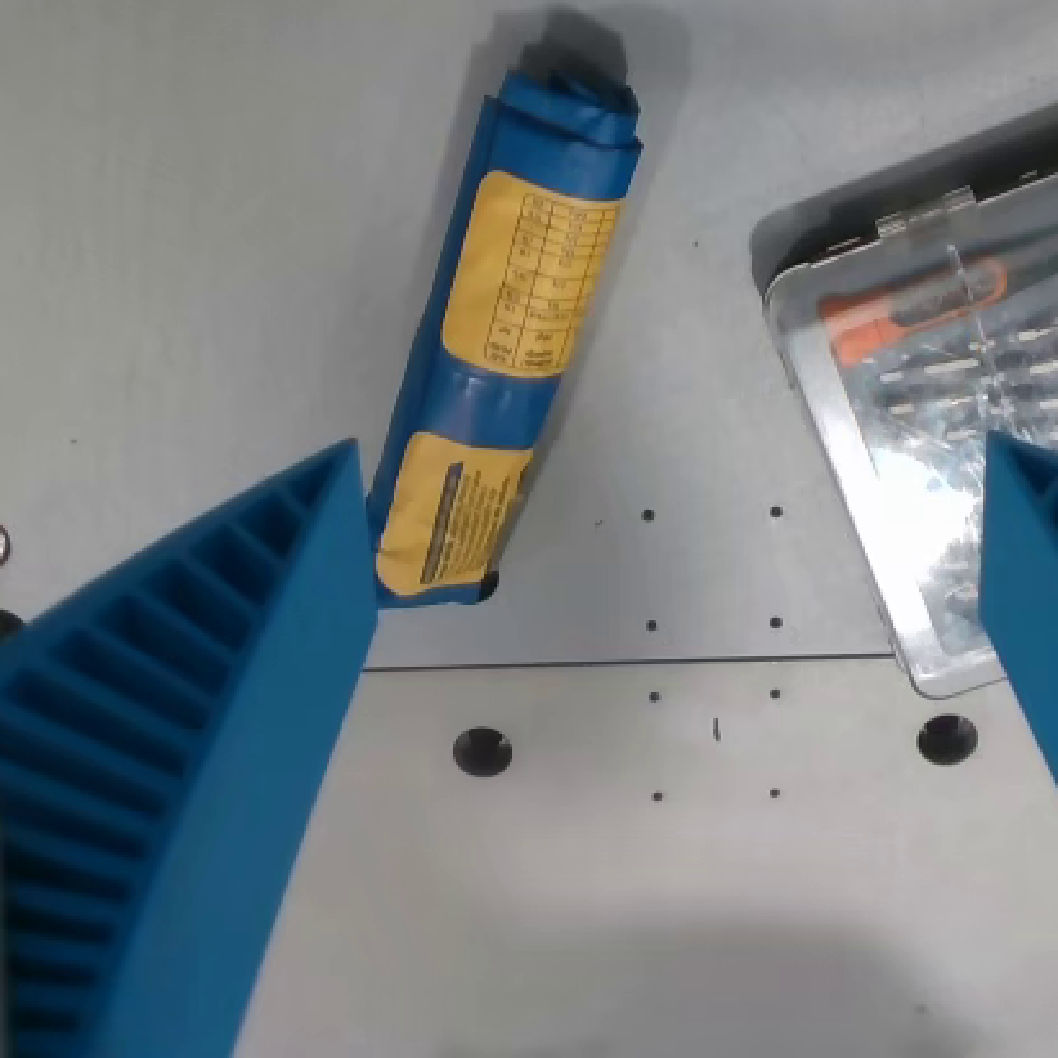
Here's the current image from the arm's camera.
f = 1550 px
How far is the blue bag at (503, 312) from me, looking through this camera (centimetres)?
about 37.9 cm

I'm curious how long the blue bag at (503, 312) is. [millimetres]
about 151 mm

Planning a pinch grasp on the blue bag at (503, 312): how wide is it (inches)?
about 1.5 in

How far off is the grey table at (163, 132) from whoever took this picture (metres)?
about 0.390 m

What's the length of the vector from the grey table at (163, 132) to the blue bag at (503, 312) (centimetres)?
about 9.8 cm

